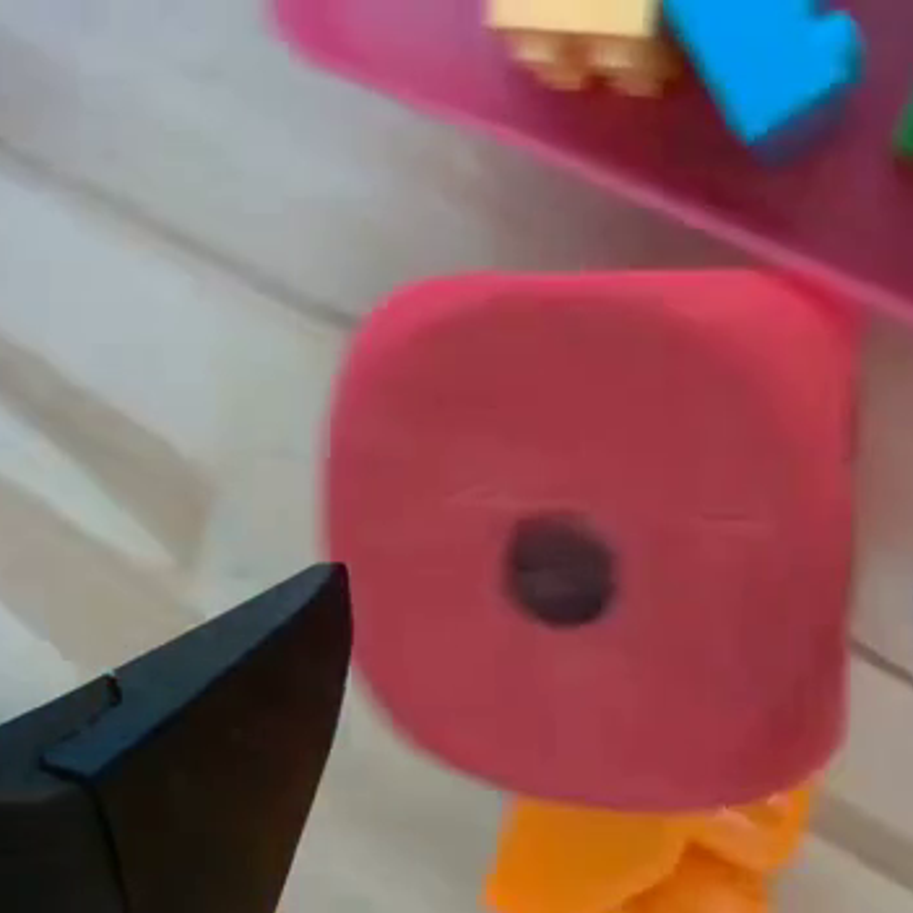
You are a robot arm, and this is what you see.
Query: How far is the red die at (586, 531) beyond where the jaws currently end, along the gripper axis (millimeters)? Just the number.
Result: 12
